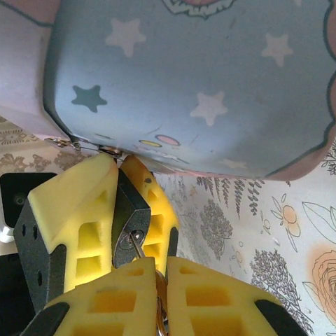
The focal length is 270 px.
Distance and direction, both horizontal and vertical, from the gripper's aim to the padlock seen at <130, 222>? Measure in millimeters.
left by 12 mm and up by 9 mm

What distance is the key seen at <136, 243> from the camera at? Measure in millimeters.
about 110 mm

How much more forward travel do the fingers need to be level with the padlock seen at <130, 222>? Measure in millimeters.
about 16 mm

